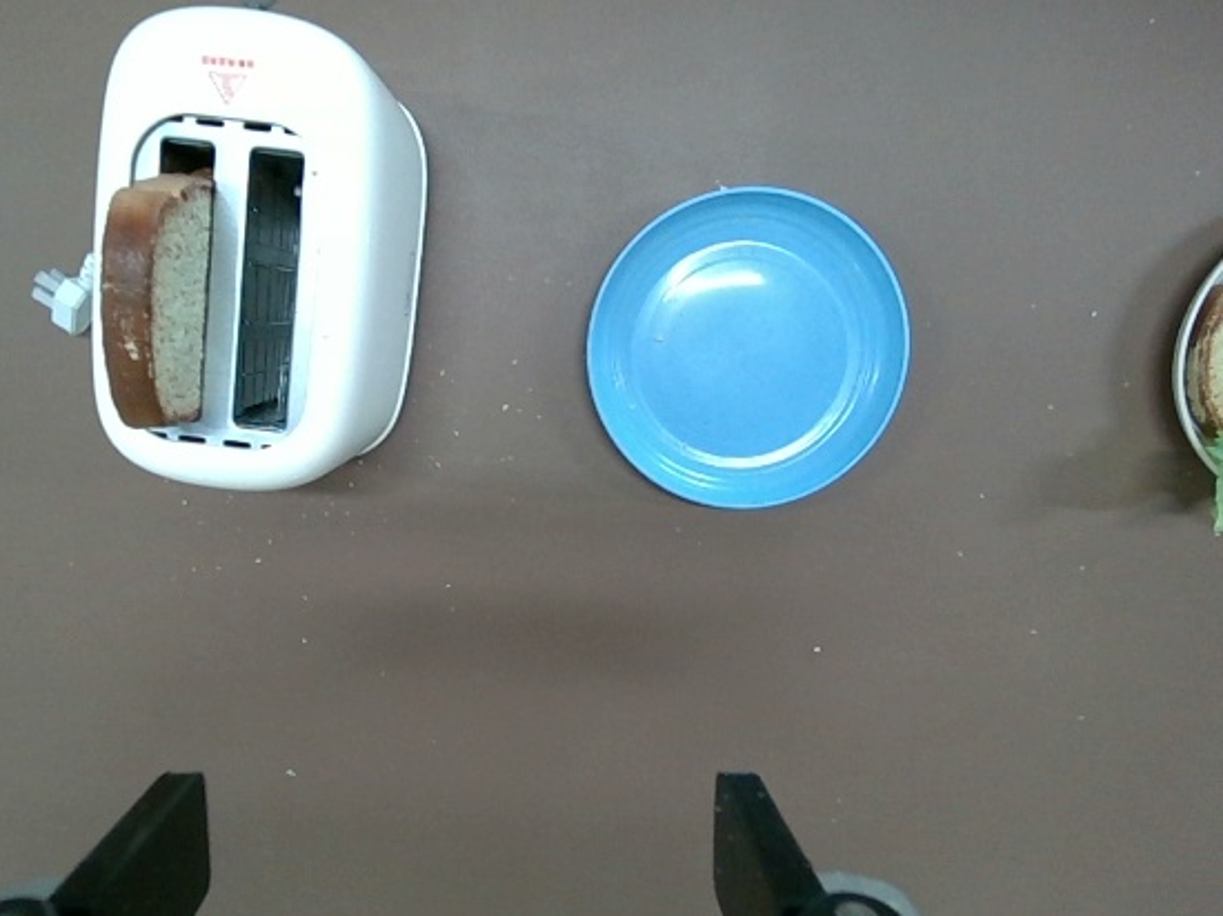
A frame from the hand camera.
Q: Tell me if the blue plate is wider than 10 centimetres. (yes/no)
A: yes
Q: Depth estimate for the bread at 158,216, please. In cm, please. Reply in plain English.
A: The bread at 158,216 appears at a camera distance of 33.4 centimetres.
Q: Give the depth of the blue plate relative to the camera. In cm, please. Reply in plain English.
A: The range from the camera to the blue plate is 55.0 centimetres.
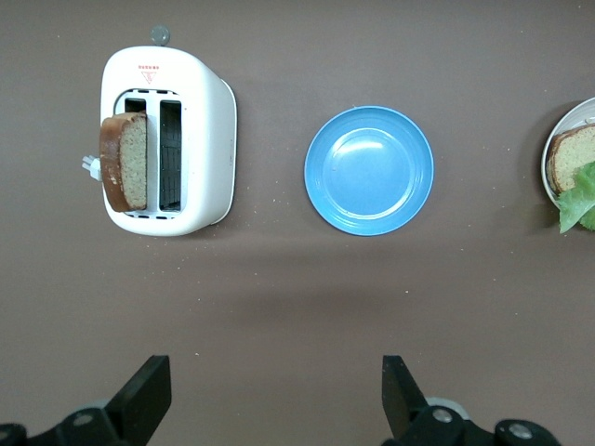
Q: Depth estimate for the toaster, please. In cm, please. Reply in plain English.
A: The toaster appears at a camera distance of 41.5 centimetres.
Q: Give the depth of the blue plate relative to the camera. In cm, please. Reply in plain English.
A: The range from the camera to the blue plate is 57.3 centimetres.
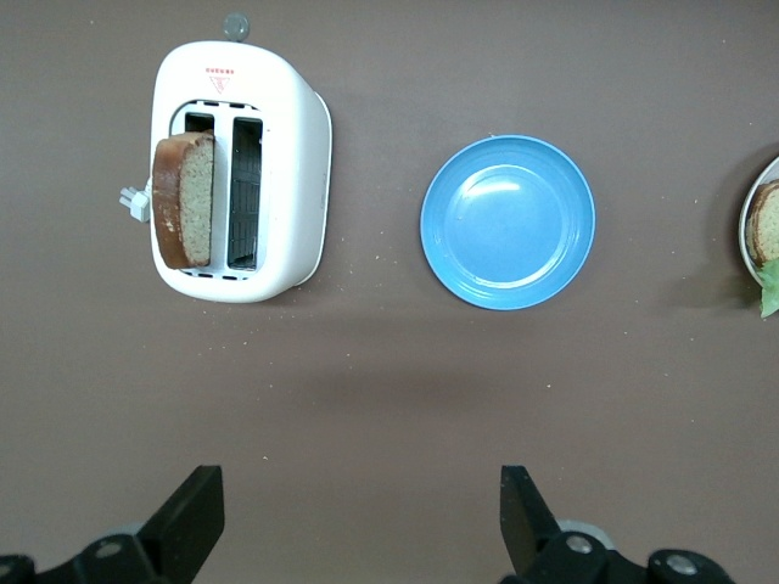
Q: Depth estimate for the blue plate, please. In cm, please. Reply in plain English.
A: The blue plate appears at a camera distance of 55.3 centimetres.
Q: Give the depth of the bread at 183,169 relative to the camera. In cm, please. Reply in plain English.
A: The range from the camera to the bread at 183,169 is 34.1 centimetres.
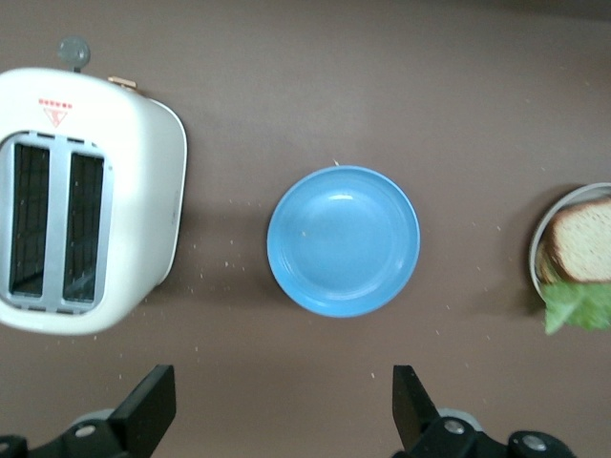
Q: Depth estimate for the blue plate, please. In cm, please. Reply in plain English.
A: The blue plate appears at a camera distance of 49.2 centimetres.
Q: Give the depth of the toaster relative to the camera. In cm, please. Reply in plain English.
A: The range from the camera to the toaster is 29.8 centimetres.
